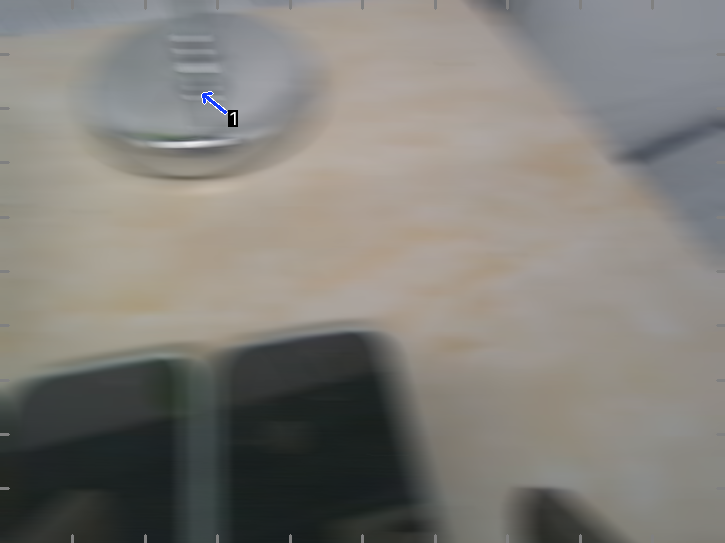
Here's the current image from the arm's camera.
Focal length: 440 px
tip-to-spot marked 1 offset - 6.7 cm left, 4.5 cm up, 19.7 cm forward.
